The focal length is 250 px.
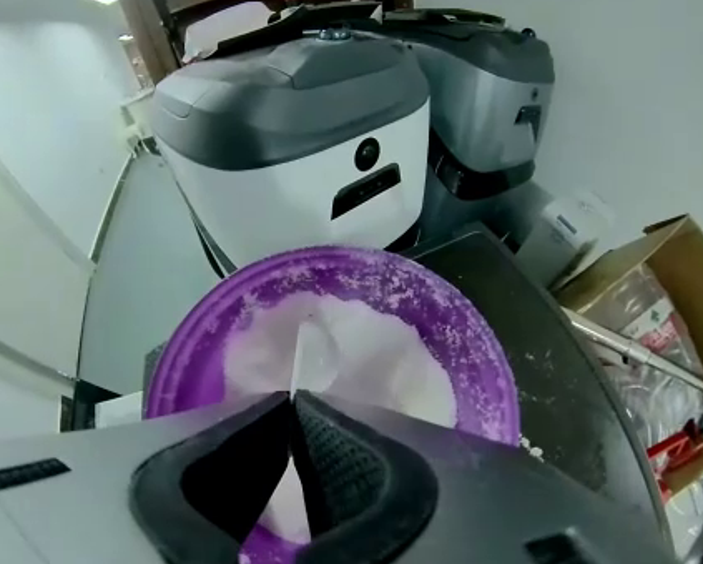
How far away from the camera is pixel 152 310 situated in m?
1.280

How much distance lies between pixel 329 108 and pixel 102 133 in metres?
3.629

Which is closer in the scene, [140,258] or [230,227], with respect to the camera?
[230,227]

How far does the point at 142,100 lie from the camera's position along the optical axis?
2.332 m

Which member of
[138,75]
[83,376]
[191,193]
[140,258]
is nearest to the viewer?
[191,193]

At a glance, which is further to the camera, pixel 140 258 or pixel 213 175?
pixel 140 258

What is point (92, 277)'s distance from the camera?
52.70 inches

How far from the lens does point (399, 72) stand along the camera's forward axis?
0.329 metres

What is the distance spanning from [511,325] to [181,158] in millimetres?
496

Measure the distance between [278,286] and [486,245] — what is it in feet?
1.078

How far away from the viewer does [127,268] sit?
56.68 inches

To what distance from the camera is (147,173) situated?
225.5 cm

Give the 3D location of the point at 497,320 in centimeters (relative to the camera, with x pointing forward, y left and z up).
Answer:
(29.7, -17.9, -4.7)

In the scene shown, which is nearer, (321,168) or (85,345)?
(321,168)

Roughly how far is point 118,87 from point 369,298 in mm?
5248

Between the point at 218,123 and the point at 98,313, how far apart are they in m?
1.903

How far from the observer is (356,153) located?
36.0 centimetres

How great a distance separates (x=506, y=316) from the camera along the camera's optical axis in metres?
0.299

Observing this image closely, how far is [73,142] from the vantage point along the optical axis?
50.10 inches

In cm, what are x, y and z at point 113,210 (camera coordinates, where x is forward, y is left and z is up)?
(185.2, 250.0, 76.5)

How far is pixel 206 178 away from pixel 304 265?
0.272 m

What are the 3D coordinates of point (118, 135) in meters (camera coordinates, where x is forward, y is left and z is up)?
(2.170, 3.103, 2.056)

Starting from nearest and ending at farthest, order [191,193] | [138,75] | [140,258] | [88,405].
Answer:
[88,405], [191,193], [140,258], [138,75]
